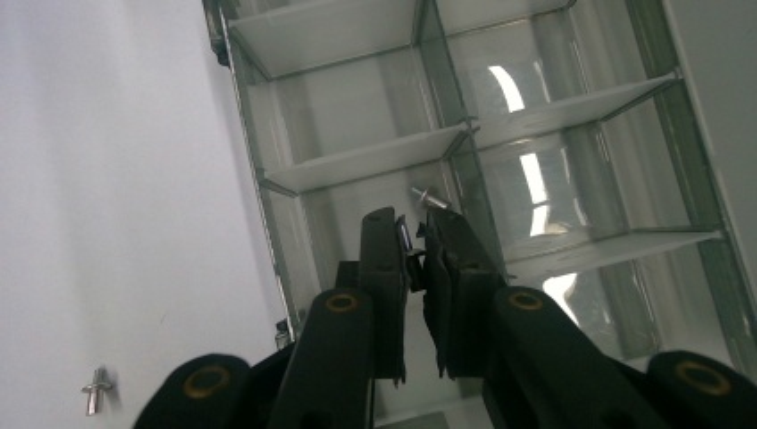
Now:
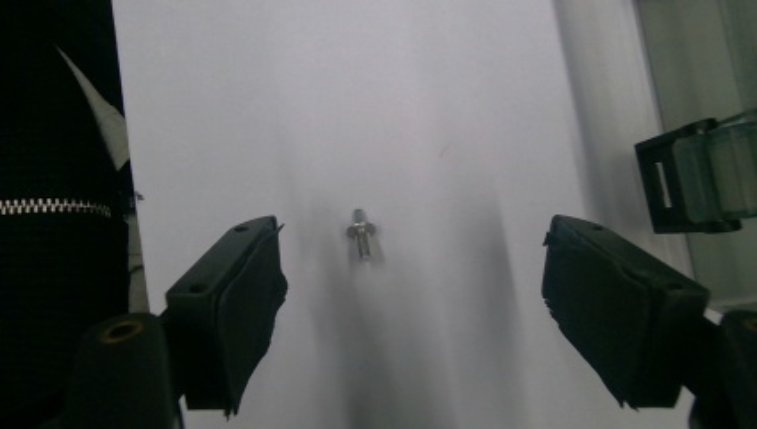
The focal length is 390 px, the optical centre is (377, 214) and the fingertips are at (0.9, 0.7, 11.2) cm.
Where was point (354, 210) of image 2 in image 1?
[94, 371]
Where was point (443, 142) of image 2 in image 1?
[162, 311]
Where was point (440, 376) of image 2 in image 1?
out of view
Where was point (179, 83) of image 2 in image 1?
out of view
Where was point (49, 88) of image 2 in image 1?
out of view
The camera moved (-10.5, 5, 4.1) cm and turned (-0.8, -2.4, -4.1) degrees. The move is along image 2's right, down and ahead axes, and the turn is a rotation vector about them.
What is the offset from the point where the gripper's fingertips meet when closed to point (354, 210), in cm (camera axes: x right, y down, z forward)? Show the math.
Same point in image 1: (94, 371)
Lens distortion: small
With the camera's turn undone = (94, 371) rotated by (0.8, 2.4, 4.1) degrees = (110, 341)
Parallax in x = 110 − 354 = -244 px
Pixels from centre = 110 − 377 = -267 px
Depth = (focal length × move right − pixels from centre × move ahead) ÷ parallax = (390 × (-10.5) − (-267) × 4.1) ÷ (-244) = (-4095 − (-1094.7)) ÷ (-244) = -3000.3 ÷ (-244) = 12.3 cm
Right of the camera = (x − centre x) × depth ÷ focal length = (354 − 377) × 12.3 ÷ 390 = -0.7 cm
Down from the camera = (y − centre y) × depth ÷ focal length = (210 − 214) × 12.3 ÷ 390 = -0.1 cm
From the fingertips = (right, down, depth) − fingertips = (-0.7, -0.1, 12.3) − (0.9, 0.7, 11.2) = (-1.6, -0.8, 1.1) cm
Would closing now pinch that exact spot? maybe
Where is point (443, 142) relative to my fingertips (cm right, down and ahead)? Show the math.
Same point in image 1: (162, 311)
Lens distortion: small
With the camera's turn undone = (162, 311) rotated by (0.8, 2.4, 4.1) degrees = (177, 289)
Parallax in x = 177 − 443 = -266 px
Pixels from centre = 177 − 377 = -200 px
Depth = (focal length × move right − pixels from centre × move ahead) ÷ parallax = (390 × (-10.5) − (-200) × 4.1) ÷ (-266) = (-4095 − (-820)) ÷ (-266) = -3275 ÷ (-266) = 12.3 cm
Right of the camera = (x − centre x) × depth ÷ focal length = (443 − 377) × 12.3 ÷ 390 = 2.1 cm
Down from the camera = (y − centre y) × depth ÷ focal length = (142 − 214) × 12.3 ÷ 390 = -2.3 cm
From the fingertips = (right, down, depth) − fingertips = (2.1, -2.3, 12.3) − (0.9, 0.7, 11.2) = (1.2, -3.0, 1.1) cm
Would closing now pinch that exact spot? no
